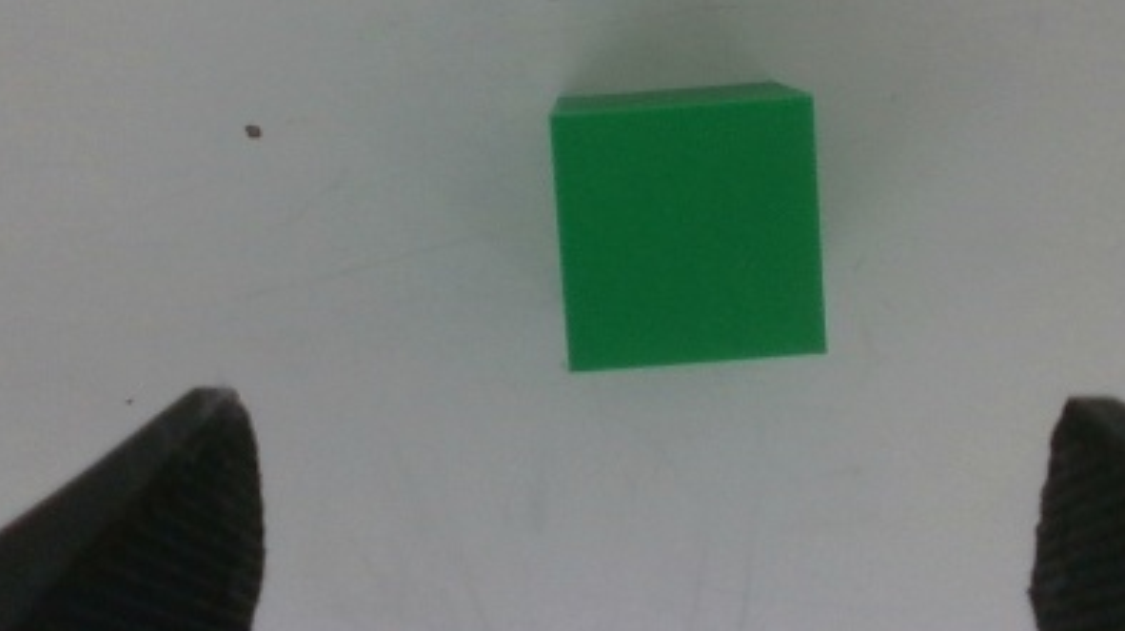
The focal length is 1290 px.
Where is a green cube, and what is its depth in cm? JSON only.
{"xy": [686, 161], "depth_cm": 24.1}
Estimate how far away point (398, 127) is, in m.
0.29
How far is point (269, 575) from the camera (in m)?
0.30
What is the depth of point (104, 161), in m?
0.29
